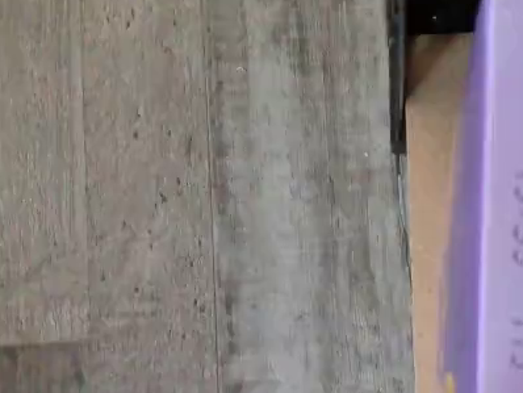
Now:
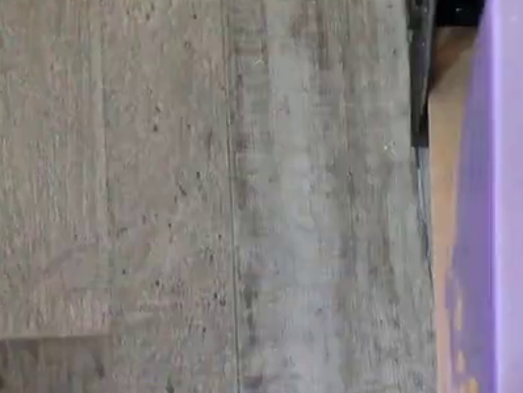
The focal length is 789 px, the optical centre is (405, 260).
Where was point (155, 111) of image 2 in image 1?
[135, 117]
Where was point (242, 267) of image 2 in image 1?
[222, 273]
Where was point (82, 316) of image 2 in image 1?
[61, 322]
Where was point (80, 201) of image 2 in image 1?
[60, 208]
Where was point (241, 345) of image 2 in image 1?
[220, 351]
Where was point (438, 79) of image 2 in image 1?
[415, 87]
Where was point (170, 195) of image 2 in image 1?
[150, 201]
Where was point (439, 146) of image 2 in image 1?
[415, 155]
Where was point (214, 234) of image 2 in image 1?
[194, 240]
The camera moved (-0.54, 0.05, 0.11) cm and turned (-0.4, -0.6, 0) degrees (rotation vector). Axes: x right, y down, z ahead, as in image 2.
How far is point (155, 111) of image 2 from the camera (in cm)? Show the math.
In image 1: (135, 117)
Lens distortion: small
Without the rotation = (135, 117) rotated by (0.4, 0.6, 0) degrees = (144, 112)
Parallax in x = 144 − 155 = -11 px
Pixels from centre = 144 − 405 = -261 px
Depth = (focal length × move right − pixels from centre × move ahead) ÷ parallax = (789 × (-0.54) − (-261) × 0.11) ÷ (-11) = (-426.06 − (-28.71)) ÷ (-11) = -397.35 ÷ (-11) = 36.1 cm
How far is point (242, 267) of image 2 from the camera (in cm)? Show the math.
In image 1: (222, 273)
Lens distortion: small
Without the rotation = (222, 273) rotated by (0.4, 0.6, 0) degrees = (231, 267)
Parallax in x = 231 − 242 = -11 px
Pixels from centre = 231 − 405 = -174 px
Depth = (focal length × move right − pixels from centre × move ahead) ÷ parallax = (789 × (-0.54) − (-174) × 0.11) ÷ (-11) = (-426.06 − (-19.14)) ÷ (-11) = -406.92 ÷ (-11) = 37.0 cm
